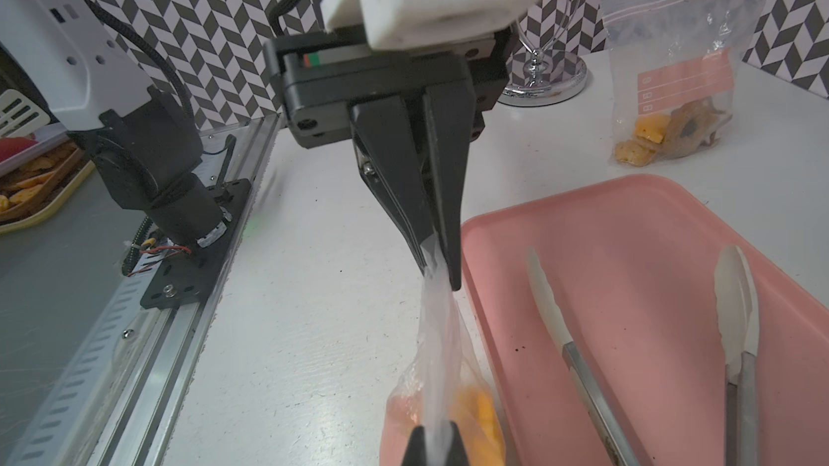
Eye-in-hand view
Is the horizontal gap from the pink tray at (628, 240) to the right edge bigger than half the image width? no
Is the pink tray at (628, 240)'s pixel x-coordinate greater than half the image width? yes
